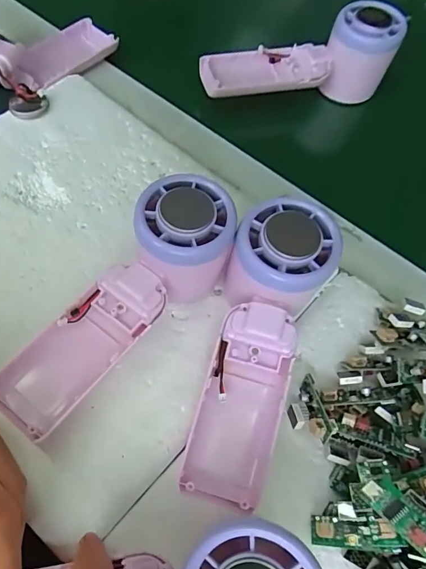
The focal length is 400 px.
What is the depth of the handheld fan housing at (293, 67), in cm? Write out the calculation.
Edge pixels: (206, 95), (407, 22)
Actual size ~ 18.0 cm
Apparent size = sqrt((407 - 206)**2 + (95 - 22)**2) = 214 px
Distance = focal length * actual size / apparent size = 400 * 18.0 / 214 = 33.6 cm
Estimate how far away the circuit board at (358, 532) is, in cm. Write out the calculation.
Edge pixels: (311, 538), (406, 543)
Actual size ~ 4.7 cm
Apparent size = sqrt((406 - 311)**2 + (543 - 538)**2) = 95 px
Distance = focal length * actual size / apparent size = 400 * 4.7 / 95 = 19.8 cm
